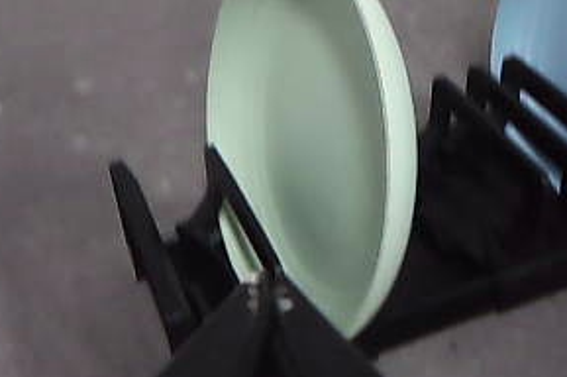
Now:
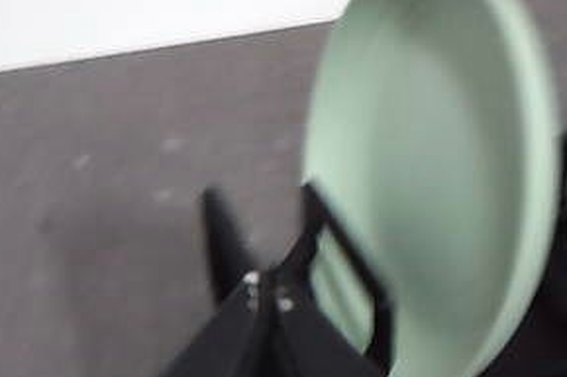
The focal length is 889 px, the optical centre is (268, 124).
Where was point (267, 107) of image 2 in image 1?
[175, 37]
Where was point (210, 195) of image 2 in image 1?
[117, 167]
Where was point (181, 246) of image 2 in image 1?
[98, 197]
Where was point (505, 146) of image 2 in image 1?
[374, 128]
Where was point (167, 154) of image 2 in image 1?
[80, 96]
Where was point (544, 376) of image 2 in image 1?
[422, 311]
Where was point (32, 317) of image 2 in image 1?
out of view
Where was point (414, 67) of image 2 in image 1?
[298, 38]
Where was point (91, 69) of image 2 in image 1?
out of view
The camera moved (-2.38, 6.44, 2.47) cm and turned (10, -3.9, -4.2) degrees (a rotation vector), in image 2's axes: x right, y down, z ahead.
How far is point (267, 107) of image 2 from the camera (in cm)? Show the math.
Match in image 1: (175, 37)
Lens distortion: small
With the camera's turn undone = (175, 37) rotated by (-10, 3.9, 4.2) degrees = (237, 188)
Parallax in y = 188 - 107 = 81 px
Pixels from centre = 188 - 124 = 64 px
Depth = (focal length · move down - pixels from centre · move ahead) / parallax = (889 · 6.44 - 64 · 2.47) / 81 = (5725.16 - 158.08) / 81 = 5567.08 / 81 = 68.7 cm
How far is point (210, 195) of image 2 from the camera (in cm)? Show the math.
Match in image 1: (117, 167)
Lens distortion: small
With the camera's turn undone = (117, 167) rotated by (-10, 3.9, 4.2) degrees = (167, 315)
Parallax in y = 315 - 195 = 120 px
Pixels from centre = 315 - 124 = 191 px
Depth = (focal length · move down - pixels from centre · move ahead) / parallax = (889 · 6.44 - 191 · 2.47) / 120 = (5725.16 - 471.77) / 120 = 5253.39 / 120 = 43.8 cm
